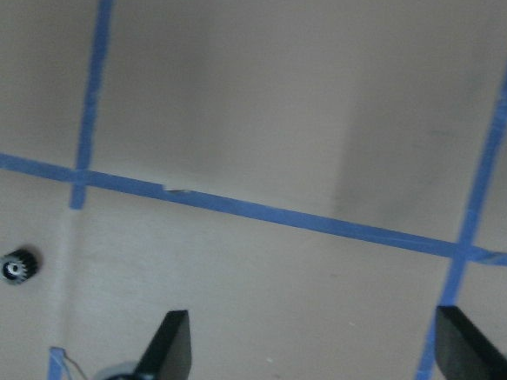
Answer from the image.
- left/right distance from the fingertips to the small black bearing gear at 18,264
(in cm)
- Left by 18.6 cm.
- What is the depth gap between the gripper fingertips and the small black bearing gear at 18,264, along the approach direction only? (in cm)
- Approximately 10.6 cm.
